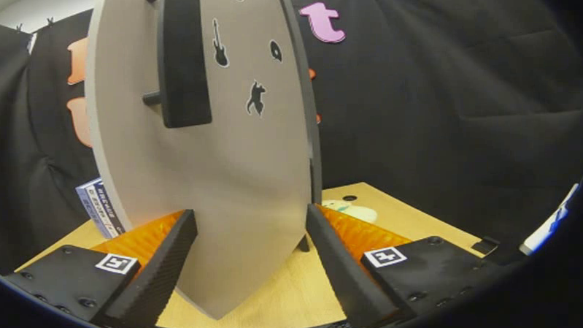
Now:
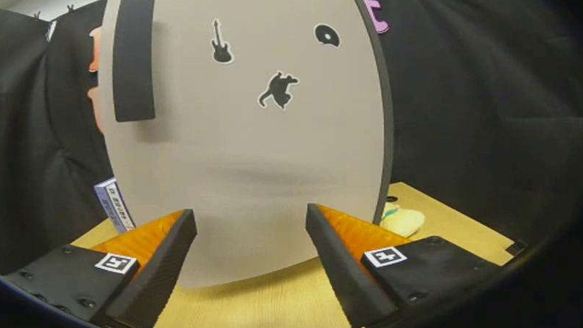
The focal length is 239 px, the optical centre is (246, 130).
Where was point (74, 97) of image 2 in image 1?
[55, 108]
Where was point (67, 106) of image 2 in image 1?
[48, 116]
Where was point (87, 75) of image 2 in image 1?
[66, 87]
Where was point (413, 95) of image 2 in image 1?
[370, 99]
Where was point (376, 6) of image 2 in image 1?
[334, 15]
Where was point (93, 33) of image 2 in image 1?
[71, 47]
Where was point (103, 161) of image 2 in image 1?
[85, 168]
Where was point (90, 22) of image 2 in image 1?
[68, 35]
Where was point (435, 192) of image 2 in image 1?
[399, 190]
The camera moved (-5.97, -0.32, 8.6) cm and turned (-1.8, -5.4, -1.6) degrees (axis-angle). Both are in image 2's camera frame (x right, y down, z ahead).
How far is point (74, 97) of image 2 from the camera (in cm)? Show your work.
In image 1: (55, 108)
Lens distortion: too large to triangulate
Estimated depth ≈ 97.0 cm
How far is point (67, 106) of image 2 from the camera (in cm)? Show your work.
In image 1: (48, 116)
Lens distortion: too large to triangulate
Estimated depth ≈ 95.3 cm
